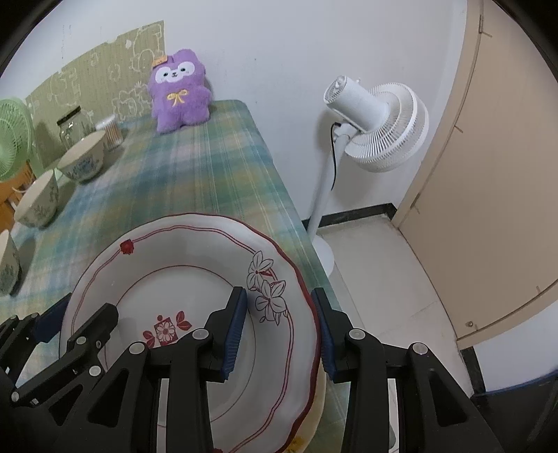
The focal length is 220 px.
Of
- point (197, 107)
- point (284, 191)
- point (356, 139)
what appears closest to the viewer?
point (284, 191)

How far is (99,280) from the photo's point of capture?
118 millimetres

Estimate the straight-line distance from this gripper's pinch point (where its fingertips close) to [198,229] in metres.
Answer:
0.069

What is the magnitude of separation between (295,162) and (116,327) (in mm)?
737

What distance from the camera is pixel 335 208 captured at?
1052 millimetres

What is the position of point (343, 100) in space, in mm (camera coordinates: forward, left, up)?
(402, -151, 316)

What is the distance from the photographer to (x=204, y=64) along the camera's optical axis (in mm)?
384

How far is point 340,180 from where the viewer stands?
0.897 m

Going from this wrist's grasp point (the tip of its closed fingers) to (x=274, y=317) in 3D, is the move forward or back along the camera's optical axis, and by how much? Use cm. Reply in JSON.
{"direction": "back", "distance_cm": 2.6}

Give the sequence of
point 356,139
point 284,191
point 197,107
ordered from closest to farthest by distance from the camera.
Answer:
point 284,191 < point 197,107 < point 356,139

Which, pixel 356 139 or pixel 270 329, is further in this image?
pixel 356 139

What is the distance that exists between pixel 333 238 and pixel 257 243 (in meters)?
1.045

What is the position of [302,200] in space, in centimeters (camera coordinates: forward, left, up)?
(92.2, -10.9, 16.8)

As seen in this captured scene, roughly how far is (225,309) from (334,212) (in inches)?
41.12

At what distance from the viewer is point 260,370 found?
0.098 metres

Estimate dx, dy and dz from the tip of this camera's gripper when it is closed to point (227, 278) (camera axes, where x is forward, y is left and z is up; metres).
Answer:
(0.004, 0.033, 0.011)

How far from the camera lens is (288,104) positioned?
1.801ft

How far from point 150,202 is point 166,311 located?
7.20 inches

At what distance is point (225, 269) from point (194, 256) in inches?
1.01

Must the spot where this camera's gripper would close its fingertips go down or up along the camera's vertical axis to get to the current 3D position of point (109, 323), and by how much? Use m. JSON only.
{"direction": "down", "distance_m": 0.021}

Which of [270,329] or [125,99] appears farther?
[125,99]

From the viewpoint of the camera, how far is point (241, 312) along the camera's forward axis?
0.105 m

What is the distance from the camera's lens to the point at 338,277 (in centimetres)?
99.7

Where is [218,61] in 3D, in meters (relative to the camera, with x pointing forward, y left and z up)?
(0.388, 0.149, 0.448)

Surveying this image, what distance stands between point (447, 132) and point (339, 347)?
1.042 m

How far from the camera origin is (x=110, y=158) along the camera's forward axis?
1.088 feet

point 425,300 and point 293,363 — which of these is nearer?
point 293,363
